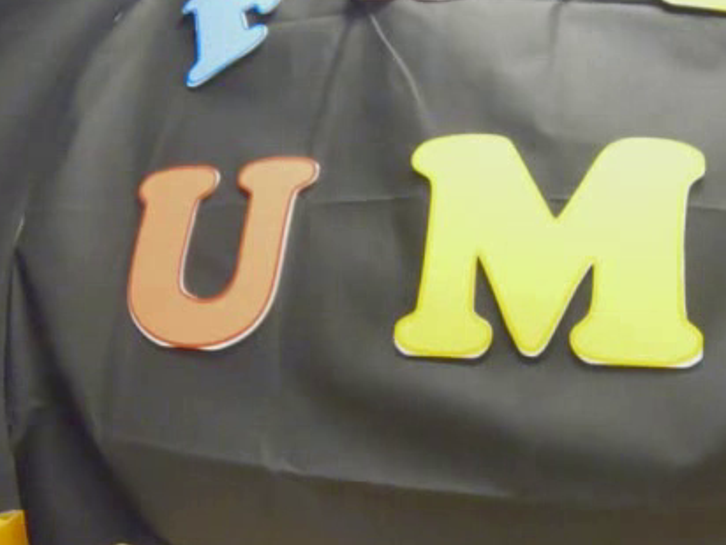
What's the depth of point (425, 170) in this frame? I need it in cm. Leave out the unit. Answer: 78.2
does point (504, 369) sit further than 50 centimetres away from the lens
Answer yes or no. Answer: Yes
Compute the norm of the vector from point (504, 369) to point (189, 473). I need it in cm. Leave out the unit. Answer: 48.3
Looking at this photo, what's the depth of point (631, 233)? I need it in cm. Leave out the unit. Answer: 65.9
How far does the camera sit from point (420, 385)? I need it in cm. Leave out the unit. Answer: 68.4
camera to point (189, 473) distance pls
I need it in cm. Leave out the unit. Answer: 75.1
What depth does the camera see point (326, 254) at? I need it in cm. Leave out the unit. Answer: 77.3
what depth is point (390, 362) at
I need it in cm. Leave out the unit. Answer: 70.7
